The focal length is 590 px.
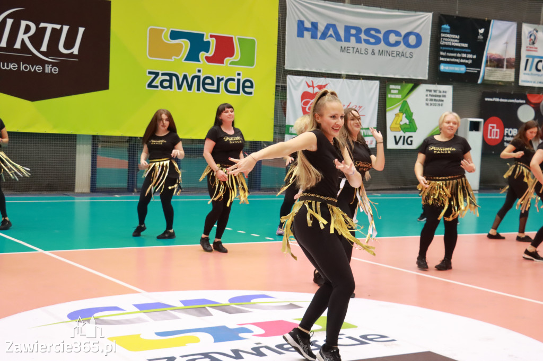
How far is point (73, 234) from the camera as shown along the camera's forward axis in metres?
8.18

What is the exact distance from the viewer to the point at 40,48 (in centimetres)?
1152

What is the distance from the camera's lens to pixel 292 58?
45.0ft

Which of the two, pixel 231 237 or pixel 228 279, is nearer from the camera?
pixel 228 279

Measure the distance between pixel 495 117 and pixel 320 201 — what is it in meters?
13.8

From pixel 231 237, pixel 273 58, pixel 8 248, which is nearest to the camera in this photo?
pixel 8 248

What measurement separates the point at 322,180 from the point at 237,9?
10.1 metres

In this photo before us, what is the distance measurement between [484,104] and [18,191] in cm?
1189

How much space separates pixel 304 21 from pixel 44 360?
11.4 metres

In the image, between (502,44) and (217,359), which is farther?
(502,44)

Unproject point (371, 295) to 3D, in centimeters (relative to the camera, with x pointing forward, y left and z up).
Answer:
(561, -95, -110)

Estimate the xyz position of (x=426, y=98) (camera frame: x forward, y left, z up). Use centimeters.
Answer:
(1531, -401, 213)

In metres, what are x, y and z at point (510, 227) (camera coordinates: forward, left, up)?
(10.60, -4.29, -0.84)

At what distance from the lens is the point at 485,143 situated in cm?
1605

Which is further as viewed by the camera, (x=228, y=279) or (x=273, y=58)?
(x=273, y=58)

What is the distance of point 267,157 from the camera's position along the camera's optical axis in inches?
135

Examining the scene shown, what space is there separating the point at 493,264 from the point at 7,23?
31.4 ft

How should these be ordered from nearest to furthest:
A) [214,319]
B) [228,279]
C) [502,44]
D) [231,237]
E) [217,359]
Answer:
[217,359]
[214,319]
[228,279]
[231,237]
[502,44]

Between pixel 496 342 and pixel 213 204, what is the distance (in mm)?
3986

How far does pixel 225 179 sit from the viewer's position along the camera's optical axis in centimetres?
717

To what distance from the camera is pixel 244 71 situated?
13.3 m

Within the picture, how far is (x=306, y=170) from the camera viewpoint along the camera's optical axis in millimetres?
3779

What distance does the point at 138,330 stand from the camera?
424 cm
